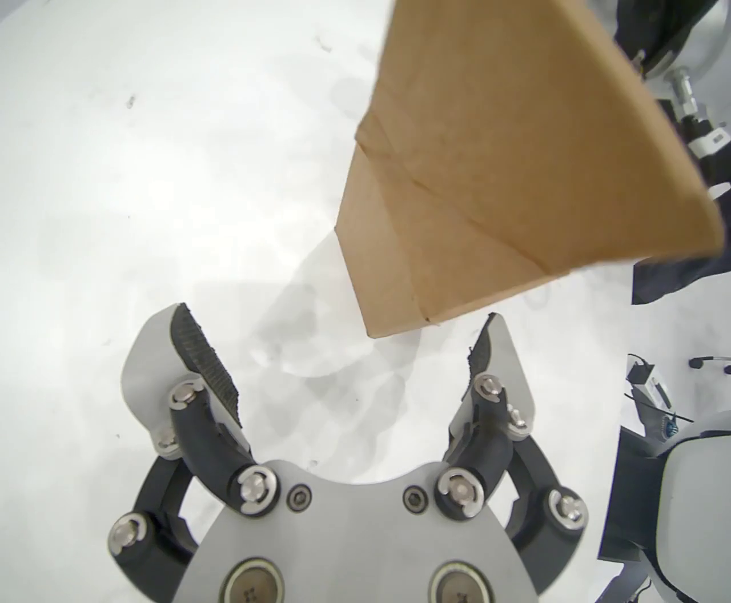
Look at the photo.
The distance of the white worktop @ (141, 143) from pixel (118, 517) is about 21.6 centimeters.
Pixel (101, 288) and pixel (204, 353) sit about 10.8 centimeters from each other.
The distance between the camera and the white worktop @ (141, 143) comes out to 16.8 centimeters.
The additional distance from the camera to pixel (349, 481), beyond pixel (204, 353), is 7.0 centimeters.
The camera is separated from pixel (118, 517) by 12.5 centimeters.
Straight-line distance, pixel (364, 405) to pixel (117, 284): 16.0 centimeters.
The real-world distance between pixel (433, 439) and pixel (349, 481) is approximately 5.9 centimeters.
